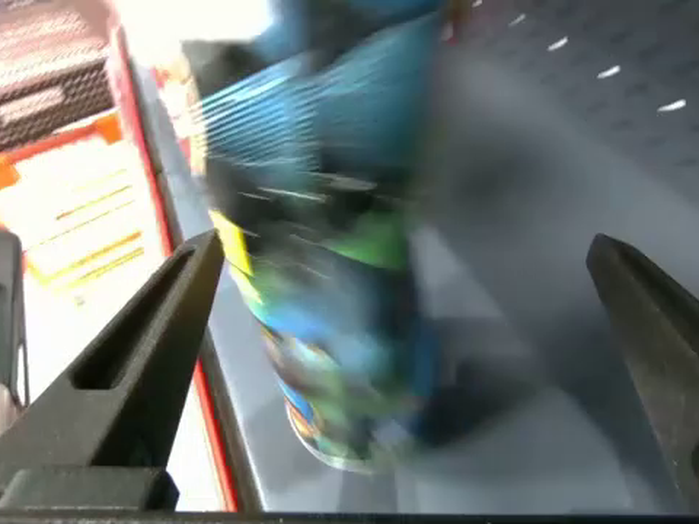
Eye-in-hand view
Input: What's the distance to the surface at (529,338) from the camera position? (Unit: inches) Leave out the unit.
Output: 10.2
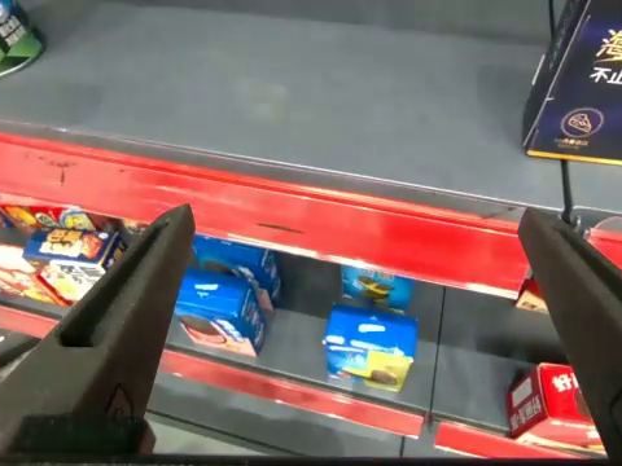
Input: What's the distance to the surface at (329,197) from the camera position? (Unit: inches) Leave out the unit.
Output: 8.6
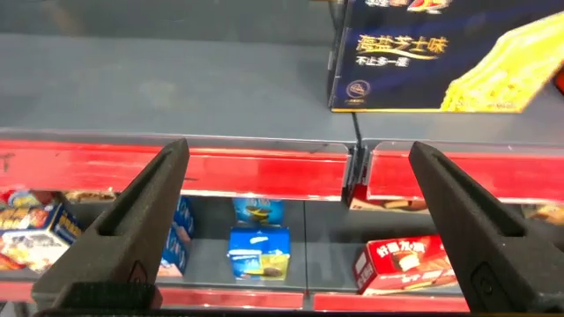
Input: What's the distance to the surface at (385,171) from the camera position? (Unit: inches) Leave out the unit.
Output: 9.0
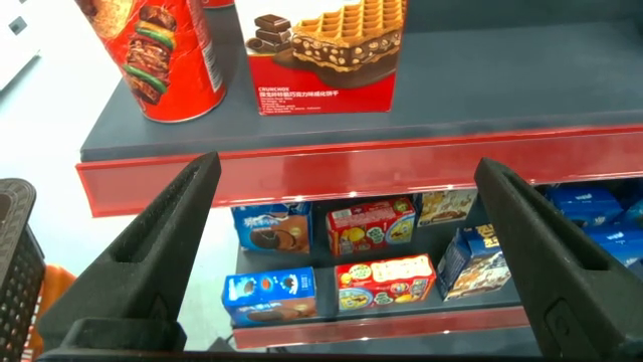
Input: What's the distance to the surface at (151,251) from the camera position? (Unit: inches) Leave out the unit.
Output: 3.3
